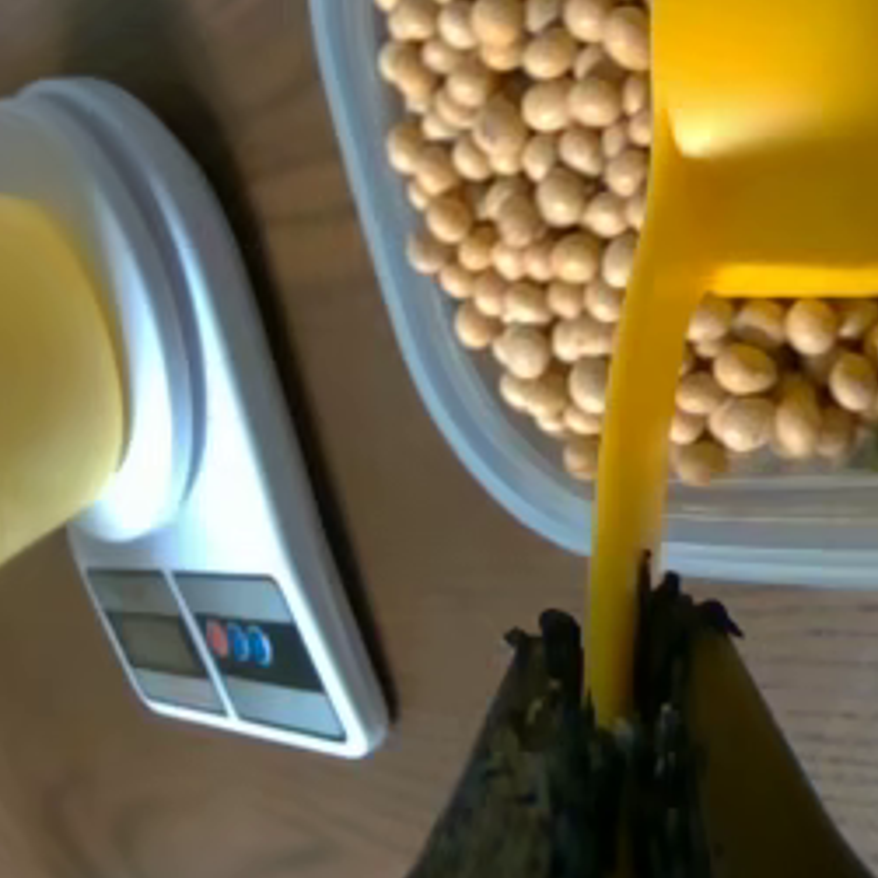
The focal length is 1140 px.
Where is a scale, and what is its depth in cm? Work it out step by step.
Position in the image: (197, 543)
Edges: (51, 82), (266, 740)
Apparent size = √((266 − 51)² + (740 − 82)²) = 692 px
Real size ≈ 21.7 cm
Depth = focal length × real size ÷ apparent size = 1140 × 21.7 ÷ 692 = 35.7 cm
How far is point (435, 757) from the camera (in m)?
0.330
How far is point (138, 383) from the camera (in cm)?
31.7
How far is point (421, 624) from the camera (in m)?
0.318
